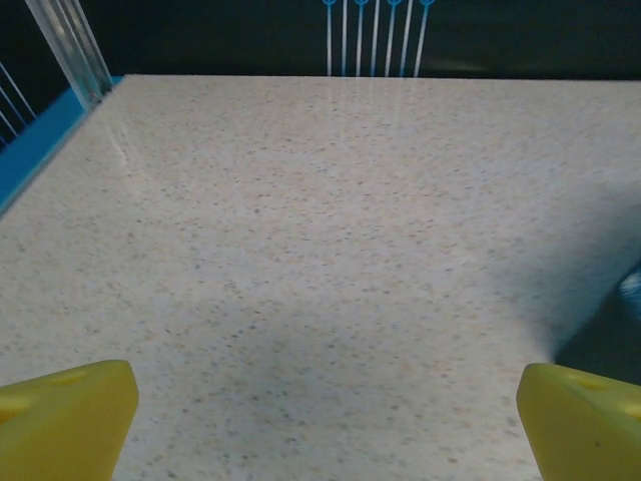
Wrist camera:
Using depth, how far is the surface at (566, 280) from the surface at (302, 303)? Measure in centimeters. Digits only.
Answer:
18.9
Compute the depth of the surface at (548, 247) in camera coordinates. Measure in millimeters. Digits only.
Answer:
297
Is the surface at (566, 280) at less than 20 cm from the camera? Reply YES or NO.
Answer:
NO
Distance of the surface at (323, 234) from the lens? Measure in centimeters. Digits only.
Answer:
31.1
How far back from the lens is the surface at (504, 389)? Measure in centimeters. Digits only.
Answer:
22.6
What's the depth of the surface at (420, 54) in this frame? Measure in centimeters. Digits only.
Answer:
48.0
